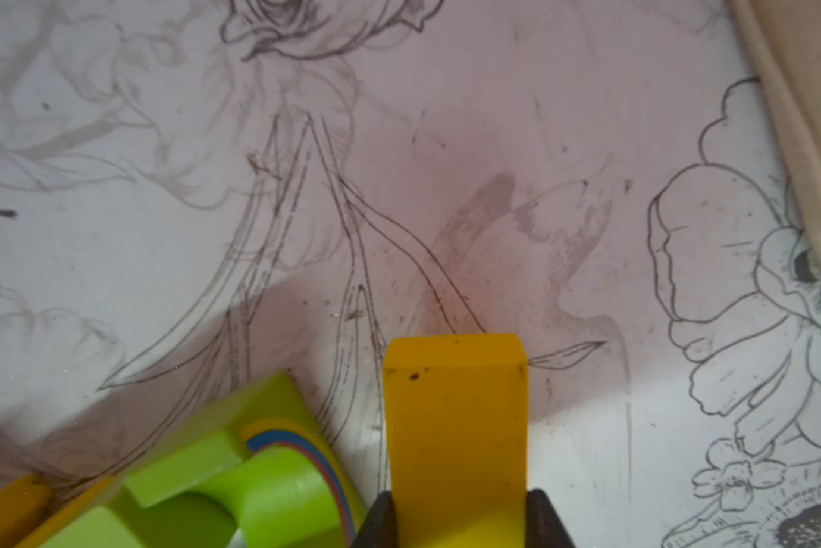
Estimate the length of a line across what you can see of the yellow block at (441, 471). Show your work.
Real size ≈ 3.0 cm
Endpoints: (392, 473), (526, 470)
Size in the image = sqrt((526 - 392)^2 + (473 - 470)^2) = 134 px
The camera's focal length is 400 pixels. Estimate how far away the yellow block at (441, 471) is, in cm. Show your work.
Depth = focal length * real size / size in the image = 400 * 3.0 / 134 = 9.0 cm
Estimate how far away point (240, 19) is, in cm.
9.5
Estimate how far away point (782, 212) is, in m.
0.103
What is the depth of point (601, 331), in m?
0.110
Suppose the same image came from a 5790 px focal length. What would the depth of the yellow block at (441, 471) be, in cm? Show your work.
Depth = focal length * real size / size in the image = 5790 * 3.0 / 134 = 129.6 cm
